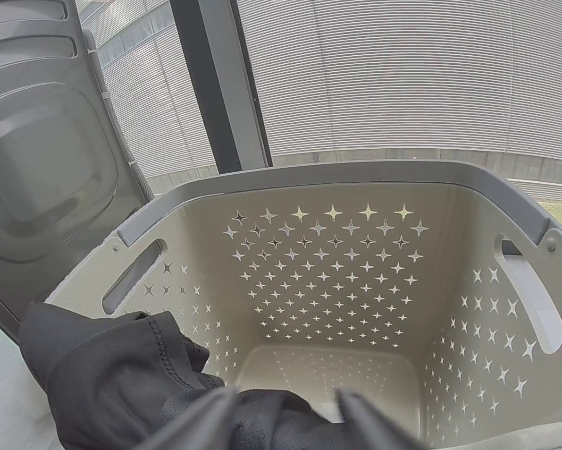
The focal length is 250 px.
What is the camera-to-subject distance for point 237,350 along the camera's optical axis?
16.23 inches

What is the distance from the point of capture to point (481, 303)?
0.615 feet

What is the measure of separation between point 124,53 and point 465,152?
3.286 feet

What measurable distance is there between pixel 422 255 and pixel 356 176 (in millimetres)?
129

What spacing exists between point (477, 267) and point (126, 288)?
0.373 metres

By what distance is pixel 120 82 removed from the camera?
2.176ft

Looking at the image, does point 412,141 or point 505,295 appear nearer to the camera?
point 505,295

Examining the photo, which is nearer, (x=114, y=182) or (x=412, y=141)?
(x=114, y=182)

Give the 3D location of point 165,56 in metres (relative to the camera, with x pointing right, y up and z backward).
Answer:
(-0.318, 0.483, -0.590)

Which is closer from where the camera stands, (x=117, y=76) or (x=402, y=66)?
(x=402, y=66)

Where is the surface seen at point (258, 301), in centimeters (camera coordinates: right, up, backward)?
(-3.8, -12.7, -39.3)

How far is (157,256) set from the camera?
289 millimetres

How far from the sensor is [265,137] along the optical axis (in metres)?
0.667

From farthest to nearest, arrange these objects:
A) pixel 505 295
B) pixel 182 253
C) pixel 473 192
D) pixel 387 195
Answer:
pixel 182 253, pixel 387 195, pixel 473 192, pixel 505 295

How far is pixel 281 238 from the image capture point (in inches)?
12.49

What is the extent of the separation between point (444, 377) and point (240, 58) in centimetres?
73.4

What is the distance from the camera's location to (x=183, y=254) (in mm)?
312

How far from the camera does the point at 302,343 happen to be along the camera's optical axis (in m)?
0.430

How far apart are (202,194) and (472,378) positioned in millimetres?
373

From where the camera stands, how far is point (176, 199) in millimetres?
302

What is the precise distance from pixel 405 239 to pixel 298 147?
456 millimetres

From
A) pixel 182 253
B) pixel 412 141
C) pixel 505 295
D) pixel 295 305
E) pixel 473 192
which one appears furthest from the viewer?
pixel 412 141

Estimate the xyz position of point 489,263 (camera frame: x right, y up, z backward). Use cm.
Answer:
(19.0, -3.0, -18.0)
